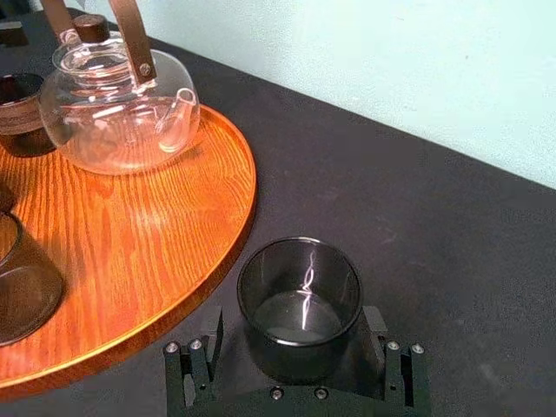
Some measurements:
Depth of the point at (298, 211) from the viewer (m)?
0.294 metres

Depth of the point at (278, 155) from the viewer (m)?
0.348 metres

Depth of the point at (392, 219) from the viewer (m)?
0.285 metres

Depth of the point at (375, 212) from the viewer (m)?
0.291 metres

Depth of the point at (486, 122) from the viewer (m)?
0.314 metres

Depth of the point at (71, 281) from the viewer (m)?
0.246 metres

